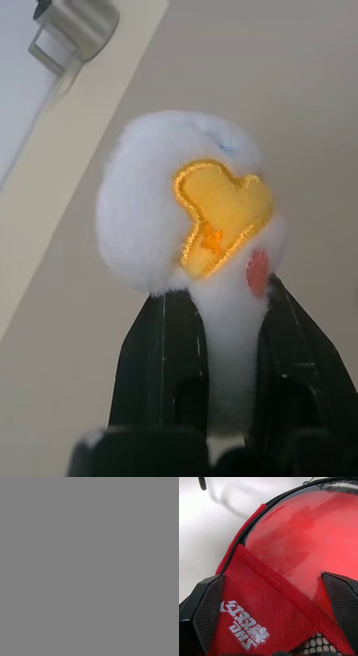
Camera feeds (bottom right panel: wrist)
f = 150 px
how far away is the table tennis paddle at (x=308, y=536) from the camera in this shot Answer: Approx. 122 millimeters
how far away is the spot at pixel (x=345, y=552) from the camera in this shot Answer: Approx. 117 millimeters
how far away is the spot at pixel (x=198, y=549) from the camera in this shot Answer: Approx. 127 millimeters
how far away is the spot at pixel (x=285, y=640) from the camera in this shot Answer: Approx. 84 millimeters
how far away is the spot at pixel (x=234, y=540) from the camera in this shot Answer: Approx. 116 millimeters
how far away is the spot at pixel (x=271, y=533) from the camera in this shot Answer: Approx. 122 millimeters
